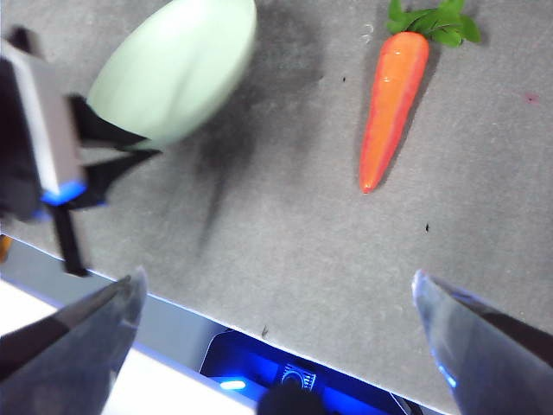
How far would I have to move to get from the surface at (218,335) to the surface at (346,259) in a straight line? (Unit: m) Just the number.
0.768

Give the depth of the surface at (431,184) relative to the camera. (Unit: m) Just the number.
0.324

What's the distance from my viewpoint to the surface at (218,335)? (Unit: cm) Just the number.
100.6

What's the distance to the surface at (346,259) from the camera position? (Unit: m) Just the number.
0.331

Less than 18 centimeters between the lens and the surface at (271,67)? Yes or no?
no

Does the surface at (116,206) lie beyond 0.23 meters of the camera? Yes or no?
yes

